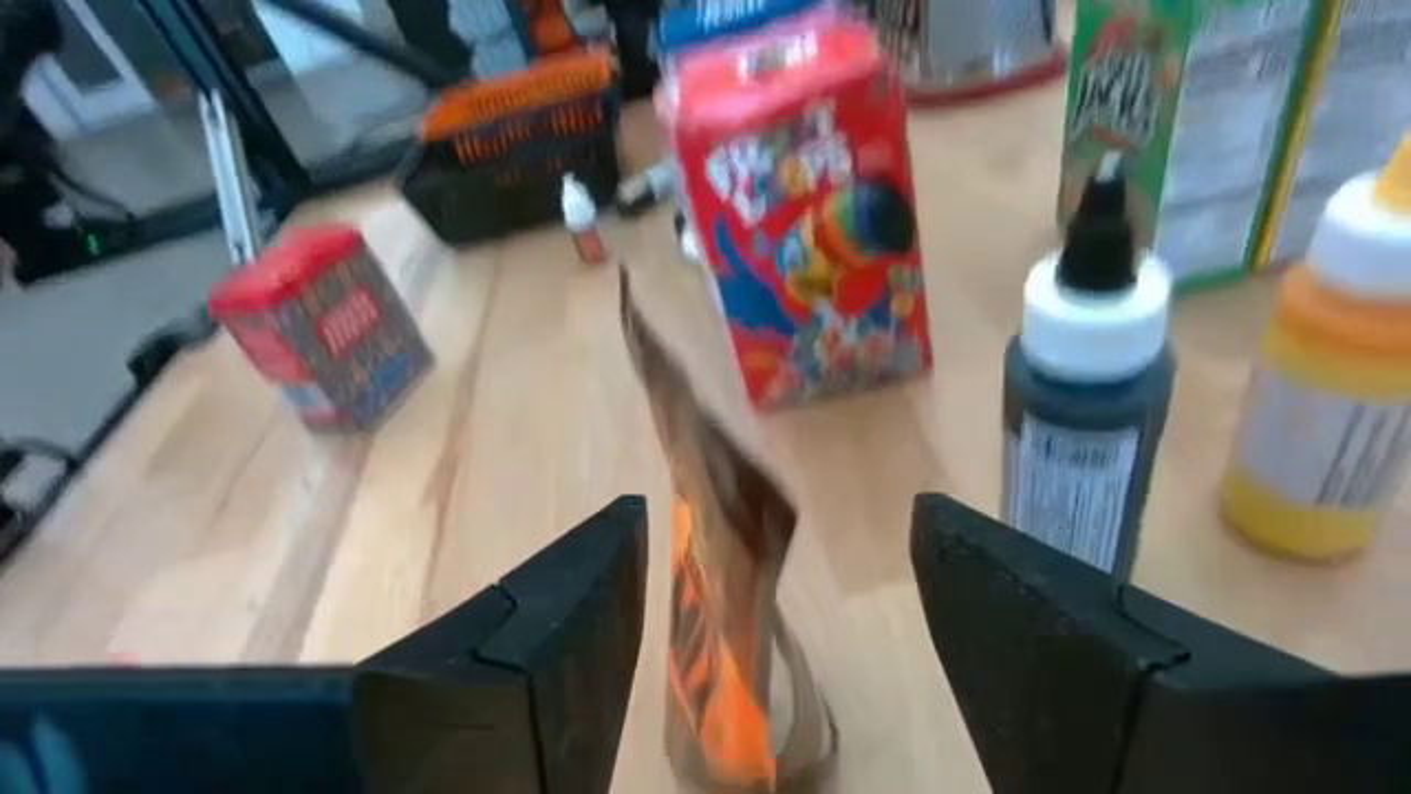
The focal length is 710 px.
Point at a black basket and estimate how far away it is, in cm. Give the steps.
Pixel: (477, 177)
Opposite edges: (409, 202), (616, 146)
Span in pixels = sqrt((616 - 409)**2 + (202 - 146)**2) = 214 px
True span ~ 13.8 cm
Distance from the camera = focal length * true span / span in pixels = 710 * 13.8 / 214 = 45.8 cm
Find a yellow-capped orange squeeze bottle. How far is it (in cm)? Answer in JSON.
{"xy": [1310, 484], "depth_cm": 17.2}
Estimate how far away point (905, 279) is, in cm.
25.1
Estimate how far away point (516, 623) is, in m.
0.065
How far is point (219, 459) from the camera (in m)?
0.363
